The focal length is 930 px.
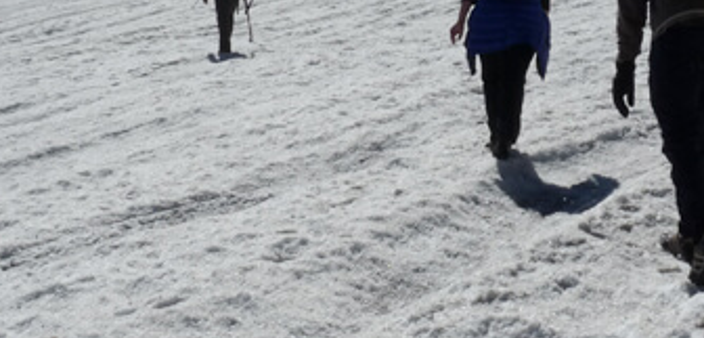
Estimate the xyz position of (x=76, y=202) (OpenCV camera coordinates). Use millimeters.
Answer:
(-1768, 204, 6479)

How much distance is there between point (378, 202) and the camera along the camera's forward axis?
547 cm

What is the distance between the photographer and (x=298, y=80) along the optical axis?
33.5ft

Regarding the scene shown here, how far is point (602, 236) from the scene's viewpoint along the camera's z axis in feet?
15.3

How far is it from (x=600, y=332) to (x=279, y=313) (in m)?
1.36

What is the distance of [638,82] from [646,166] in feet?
7.54

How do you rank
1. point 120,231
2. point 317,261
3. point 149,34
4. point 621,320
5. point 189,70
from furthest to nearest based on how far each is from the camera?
point 149,34
point 189,70
point 120,231
point 317,261
point 621,320

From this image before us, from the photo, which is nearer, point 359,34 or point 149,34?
point 359,34

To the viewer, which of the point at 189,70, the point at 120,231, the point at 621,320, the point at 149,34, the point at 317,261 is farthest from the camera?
the point at 149,34

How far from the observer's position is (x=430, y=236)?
16.2 feet

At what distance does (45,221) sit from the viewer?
6.13m

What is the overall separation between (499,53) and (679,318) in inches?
112

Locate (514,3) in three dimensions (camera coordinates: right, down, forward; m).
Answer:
(1.07, -1.09, 6.04)

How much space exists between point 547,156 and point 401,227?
1.67 meters

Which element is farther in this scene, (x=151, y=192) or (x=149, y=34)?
(x=149, y=34)

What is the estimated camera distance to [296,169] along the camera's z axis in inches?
263

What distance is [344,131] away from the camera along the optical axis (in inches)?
297

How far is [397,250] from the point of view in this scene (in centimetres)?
476

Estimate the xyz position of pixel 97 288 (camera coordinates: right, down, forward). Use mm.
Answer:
(-1186, 557, 4735)

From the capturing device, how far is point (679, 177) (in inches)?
156

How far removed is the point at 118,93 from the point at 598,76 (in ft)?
17.5

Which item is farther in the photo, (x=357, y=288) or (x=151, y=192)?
(x=151, y=192)

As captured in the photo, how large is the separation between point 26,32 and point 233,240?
14132mm
